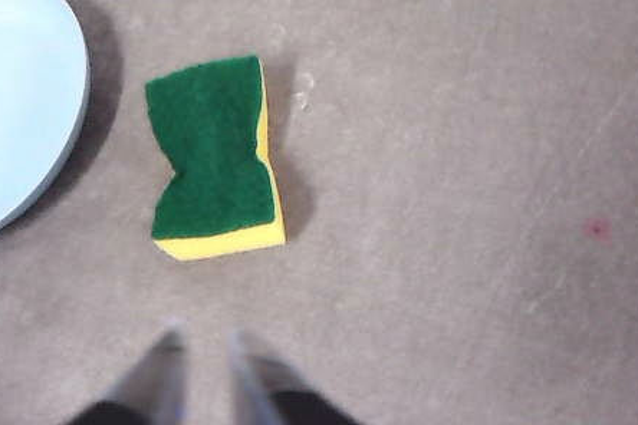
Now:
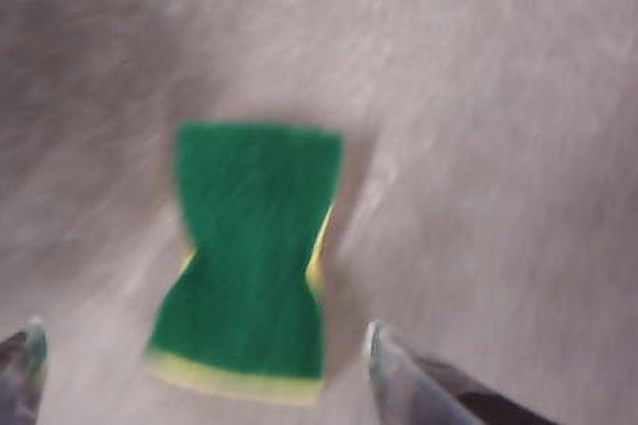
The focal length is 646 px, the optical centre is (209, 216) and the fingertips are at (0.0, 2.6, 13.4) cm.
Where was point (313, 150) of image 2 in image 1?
[239, 67]
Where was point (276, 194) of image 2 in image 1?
[219, 105]
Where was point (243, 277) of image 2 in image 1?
[209, 170]
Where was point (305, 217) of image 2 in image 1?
[244, 114]
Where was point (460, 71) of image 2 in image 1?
out of view
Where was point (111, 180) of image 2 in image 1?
[113, 151]
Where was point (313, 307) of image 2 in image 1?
[261, 171]
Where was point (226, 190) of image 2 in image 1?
[183, 115]
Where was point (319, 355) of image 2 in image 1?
[272, 200]
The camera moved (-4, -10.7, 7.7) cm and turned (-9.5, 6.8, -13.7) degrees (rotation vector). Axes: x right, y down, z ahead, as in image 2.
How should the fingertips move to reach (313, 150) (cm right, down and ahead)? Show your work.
Match in image 1: (239, 67)
Lens distortion: small
With the camera's turn undone = (239, 67) rotated by (9.5, -6.8, 13.7) degrees = (212, -47)
Parallax in y = -47 - 150 = -197 px
Pixels from centre = -47 - 216 = -263 px
Depth = (focal length · move down - pixels from centre · move ahead) / parallax = (646 · (-10.7) - (-263) · 7.7) / (-197) = (-6912.2 - (-2025.1)) / (-197) = -4887.1 / (-197) = 24.8 cm
Right of the camera = (x - centre x) · depth / focal length = (313 - 209) · 24.8 / 646 = 4.0 cm
Down from the camera = (y - centre y) · depth / focal length = (150 - 216) · 24.8 / 646 = -2.5 cm
Offset = (right, down, depth) - fingertips = (4.0, -2.5, 24.8) - (0.0, 2.6, 13.4) = (4.0, -5.1, 11.4) cm
Would closing now pinch that exact spot? no
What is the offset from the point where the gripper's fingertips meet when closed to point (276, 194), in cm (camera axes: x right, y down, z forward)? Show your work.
Match in image 1: (219, 105)
Lens distortion: small
With the camera's turn undone = (219, 105) rotated by (9.5, -6.8, 13.7) degrees = (182, -13)
Parallax in y = -13 - 194 = -207 px
Pixels from centre = -13 - 216 = -229 px
Depth = (focal length · move down - pixels from centre · move ahead) / parallax = (646 · (-10.7) - (-229) · 7.7) / (-207) = (-6912.2 - (-1763.3)) / (-207) = -5148.9 / (-207) = 24.9 cm
Right of the camera = (x - centre x) · depth / focal length = (276 - 209) · 24.9 / 646 = 2.6 cm
Down from the camera = (y - centre y) · depth / focal length = (194 - 216) · 24.9 / 646 = -0.8 cm
Offset = (right, down, depth) - fingertips = (2.6, -0.8, 24.9) - (0.0, 2.6, 13.4) = (2.6, -3.4, 11.5) cm
Would closing now pinch that exact spot? no
